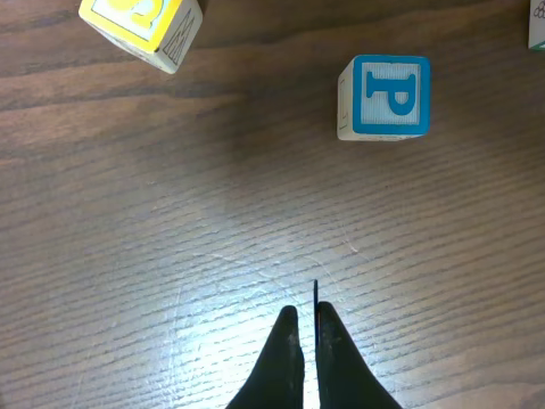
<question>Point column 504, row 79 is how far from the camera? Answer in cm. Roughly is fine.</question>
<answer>16</answer>
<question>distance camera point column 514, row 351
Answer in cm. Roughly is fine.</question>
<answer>18</answer>
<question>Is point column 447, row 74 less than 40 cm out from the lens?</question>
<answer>yes</answer>
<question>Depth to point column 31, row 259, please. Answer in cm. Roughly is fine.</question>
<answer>17</answer>
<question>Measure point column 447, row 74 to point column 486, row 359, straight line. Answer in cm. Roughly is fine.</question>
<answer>14</answer>
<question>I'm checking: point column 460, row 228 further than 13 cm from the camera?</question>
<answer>yes</answer>
